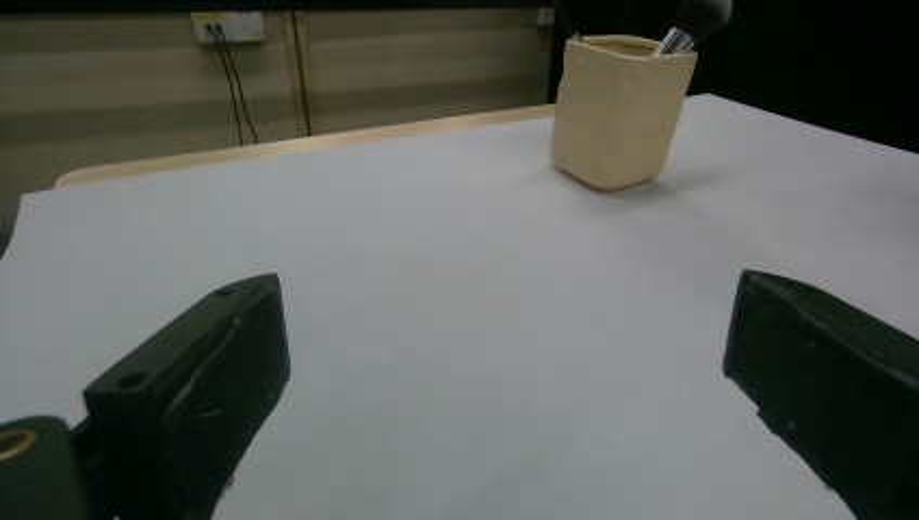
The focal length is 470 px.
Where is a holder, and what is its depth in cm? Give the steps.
Pixel: (620, 107)
Edge pixels: (558, 103), (674, 122)
Apparent size = sqrt((674 - 558)^2 + (122 - 103)^2) = 118 px
True size ≈ 9.3 cm
Depth = focal length * true size / apparent size = 470 * 9.3 / 118 = 37.0 cm
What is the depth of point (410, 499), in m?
0.174
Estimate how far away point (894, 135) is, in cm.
84.3
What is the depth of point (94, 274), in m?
0.276
